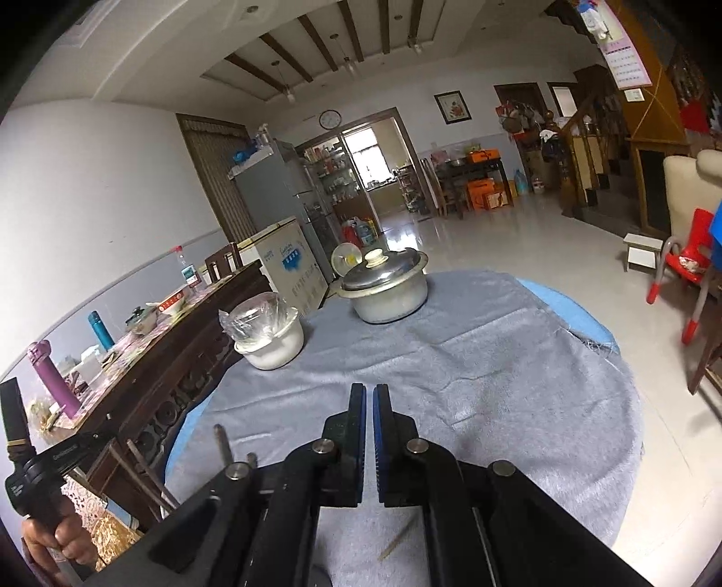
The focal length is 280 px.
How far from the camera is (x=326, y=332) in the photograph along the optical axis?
0.696 m

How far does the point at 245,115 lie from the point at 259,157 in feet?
4.524

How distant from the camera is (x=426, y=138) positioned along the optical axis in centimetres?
379.5

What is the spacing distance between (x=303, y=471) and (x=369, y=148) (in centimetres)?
510.6

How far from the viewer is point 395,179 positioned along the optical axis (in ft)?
14.788

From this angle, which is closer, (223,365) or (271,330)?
(271,330)

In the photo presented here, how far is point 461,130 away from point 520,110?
1.262 metres

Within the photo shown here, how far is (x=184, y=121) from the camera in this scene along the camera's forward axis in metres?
1.909

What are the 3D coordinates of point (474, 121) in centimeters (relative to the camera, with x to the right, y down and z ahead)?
(181.0, -330.7, 351.9)

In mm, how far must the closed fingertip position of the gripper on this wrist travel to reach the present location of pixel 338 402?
338

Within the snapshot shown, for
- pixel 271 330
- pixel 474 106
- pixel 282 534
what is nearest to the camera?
pixel 282 534

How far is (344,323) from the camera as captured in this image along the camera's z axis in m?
0.699

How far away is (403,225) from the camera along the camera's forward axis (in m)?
4.488

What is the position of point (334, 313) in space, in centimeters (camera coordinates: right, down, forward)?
(-8.8, -1.5, 78.3)

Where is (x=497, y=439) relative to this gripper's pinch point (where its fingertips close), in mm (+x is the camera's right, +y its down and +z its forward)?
(152, 104, 146)

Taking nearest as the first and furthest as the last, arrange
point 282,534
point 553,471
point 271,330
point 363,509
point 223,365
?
point 282,534, point 553,471, point 363,509, point 271,330, point 223,365

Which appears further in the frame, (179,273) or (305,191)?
(305,191)

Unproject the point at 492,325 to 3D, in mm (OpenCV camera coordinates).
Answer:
(225, 12, 459)

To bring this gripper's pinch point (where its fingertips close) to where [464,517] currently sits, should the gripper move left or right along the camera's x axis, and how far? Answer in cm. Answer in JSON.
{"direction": "right", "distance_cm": 2.3}

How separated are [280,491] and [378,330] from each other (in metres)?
0.547

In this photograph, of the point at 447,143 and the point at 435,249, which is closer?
the point at 435,249

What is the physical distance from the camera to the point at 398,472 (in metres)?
0.076

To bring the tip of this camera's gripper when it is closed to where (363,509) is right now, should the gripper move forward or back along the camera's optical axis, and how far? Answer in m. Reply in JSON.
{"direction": "forward", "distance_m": 0.132}

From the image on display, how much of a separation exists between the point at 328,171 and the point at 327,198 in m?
0.672

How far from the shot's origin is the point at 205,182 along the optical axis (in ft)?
7.234

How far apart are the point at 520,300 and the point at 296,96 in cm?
453.9

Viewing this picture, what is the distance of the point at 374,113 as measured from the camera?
365.4cm
